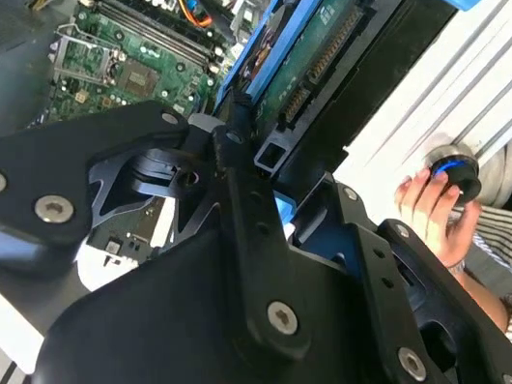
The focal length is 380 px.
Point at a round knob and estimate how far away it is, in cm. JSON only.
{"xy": [454, 161], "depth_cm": 48.1}
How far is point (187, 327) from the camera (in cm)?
6.4
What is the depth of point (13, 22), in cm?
36.5
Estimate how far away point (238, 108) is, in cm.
15.2
